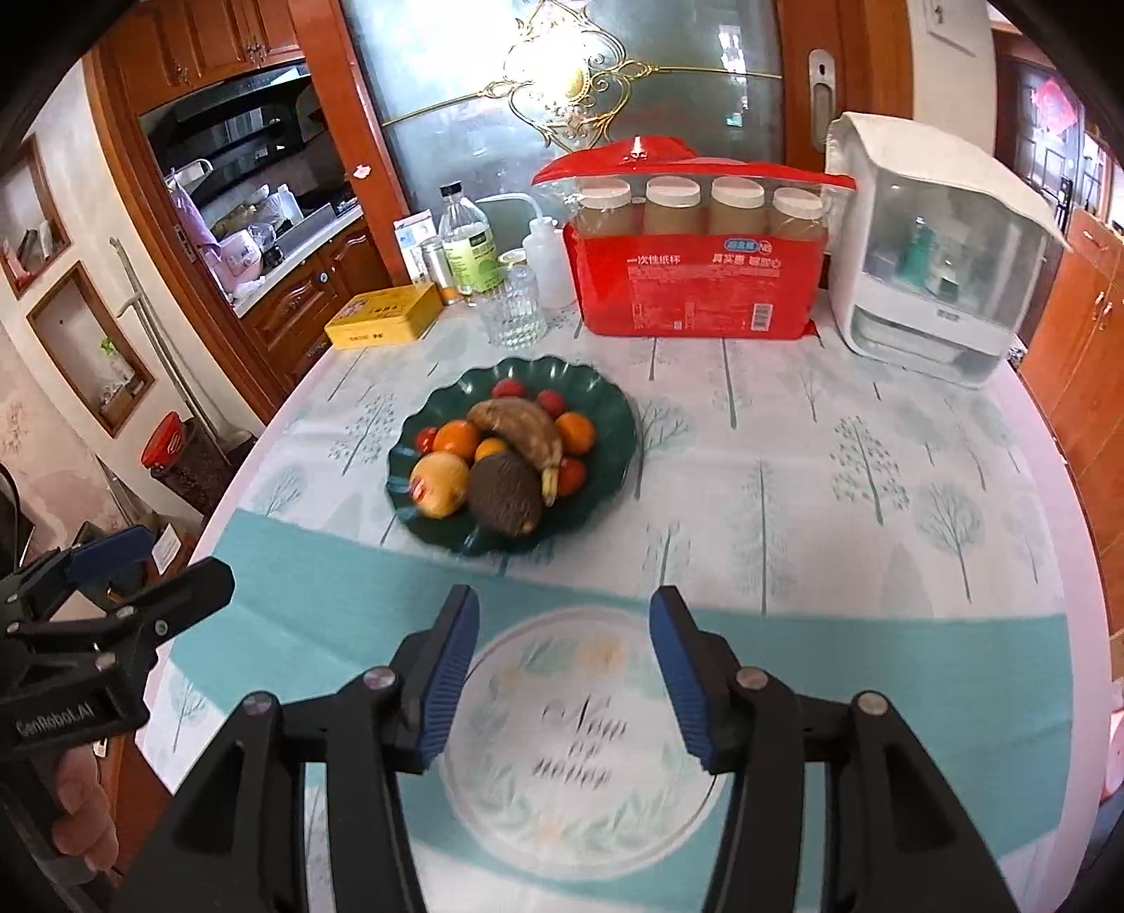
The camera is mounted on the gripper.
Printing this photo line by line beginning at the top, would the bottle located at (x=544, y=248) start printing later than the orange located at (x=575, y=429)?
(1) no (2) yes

1

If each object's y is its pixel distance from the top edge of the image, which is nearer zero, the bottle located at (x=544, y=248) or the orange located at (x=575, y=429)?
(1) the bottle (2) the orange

1

